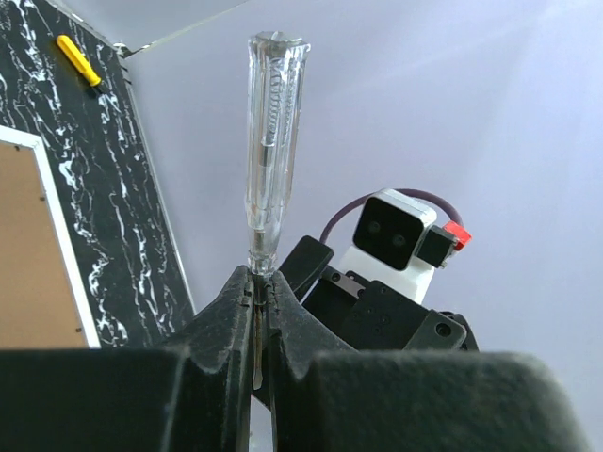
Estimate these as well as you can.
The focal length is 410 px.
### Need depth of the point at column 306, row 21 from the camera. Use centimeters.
79.0 cm

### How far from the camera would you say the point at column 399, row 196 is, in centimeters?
27.4 cm

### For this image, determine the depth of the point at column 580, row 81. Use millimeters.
704 mm

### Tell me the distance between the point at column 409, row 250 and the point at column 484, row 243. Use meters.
0.530 m

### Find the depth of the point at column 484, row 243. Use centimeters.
73.1 cm

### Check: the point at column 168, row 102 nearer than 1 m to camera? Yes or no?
yes

